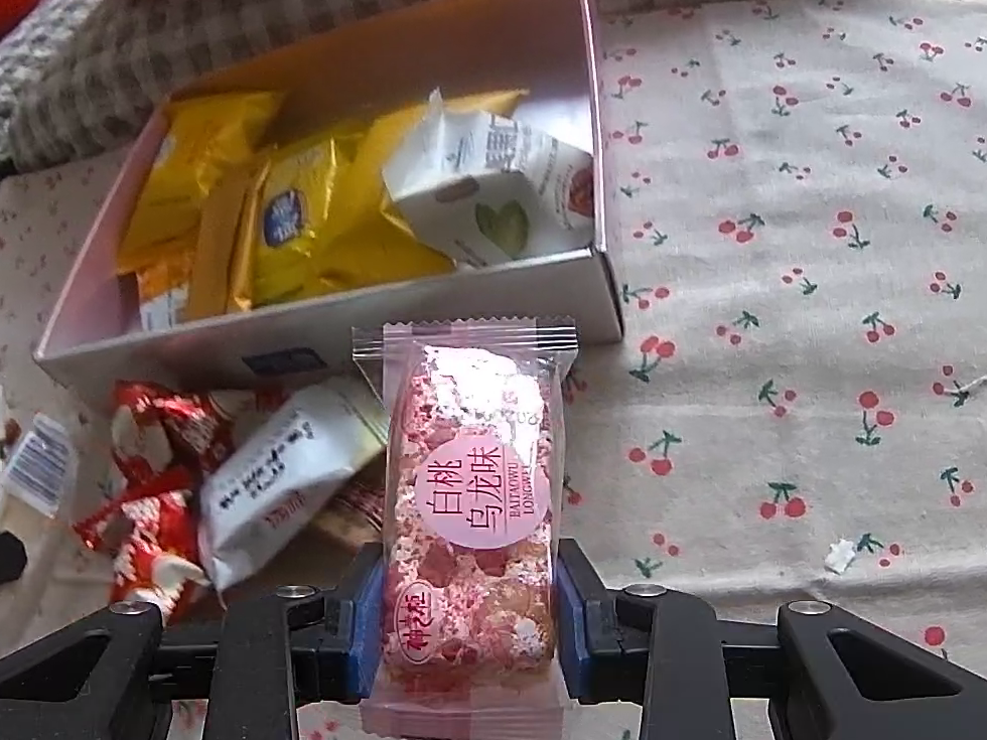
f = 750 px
Question: Which one is less deep in the scene, the cherry-print cloth at (942, 365) or the pink box at (528, 29)? Answer in JSON.
Answer: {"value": "cherry-print cloth"}

Question: Can you estimate how wide the pink rice-crisp bar at (471, 429) actually is? I need it in centimetres. Answer in JSON.
Answer: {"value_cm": 2.8}

Question: Tell me how far into the scene the pink rice-crisp bar at (471, 429) sits, measured from the camera. I need it in centimetres. Answer in JSON.
Answer: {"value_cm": 13.7}

